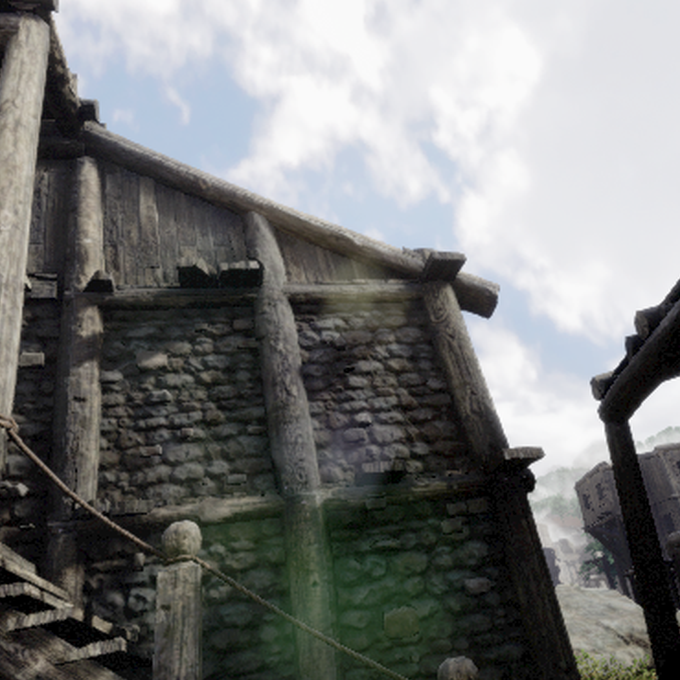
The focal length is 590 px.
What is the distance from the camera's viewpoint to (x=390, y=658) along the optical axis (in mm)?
5834

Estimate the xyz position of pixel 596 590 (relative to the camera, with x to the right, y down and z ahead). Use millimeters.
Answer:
(7288, 7146, 16213)

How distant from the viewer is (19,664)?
3.60 metres

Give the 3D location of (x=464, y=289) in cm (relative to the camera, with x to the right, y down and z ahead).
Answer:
(180, -71, 849)

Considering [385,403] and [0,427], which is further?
[385,403]

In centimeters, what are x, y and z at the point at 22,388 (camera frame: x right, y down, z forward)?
(-365, 58, 685)

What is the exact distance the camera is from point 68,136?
8848 mm

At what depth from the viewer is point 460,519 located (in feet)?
22.0

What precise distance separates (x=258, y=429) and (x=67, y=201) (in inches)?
171

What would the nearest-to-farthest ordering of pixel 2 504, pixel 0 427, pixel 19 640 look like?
pixel 19 640 < pixel 0 427 < pixel 2 504

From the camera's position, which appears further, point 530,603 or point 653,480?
point 653,480

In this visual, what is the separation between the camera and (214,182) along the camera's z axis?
8752 millimetres

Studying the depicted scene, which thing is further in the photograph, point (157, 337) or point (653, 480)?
point (653, 480)

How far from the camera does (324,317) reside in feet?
26.3

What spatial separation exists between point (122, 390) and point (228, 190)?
11.2 feet

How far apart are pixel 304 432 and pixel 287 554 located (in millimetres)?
1383

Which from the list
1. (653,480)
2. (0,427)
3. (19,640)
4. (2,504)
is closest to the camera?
(19,640)

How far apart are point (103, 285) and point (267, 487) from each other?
3274 millimetres

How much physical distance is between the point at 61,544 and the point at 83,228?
4.18m

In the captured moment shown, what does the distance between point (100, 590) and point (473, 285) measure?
6.07 meters

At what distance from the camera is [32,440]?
21.5 ft

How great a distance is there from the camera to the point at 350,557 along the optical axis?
6.31m

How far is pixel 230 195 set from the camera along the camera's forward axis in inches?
343
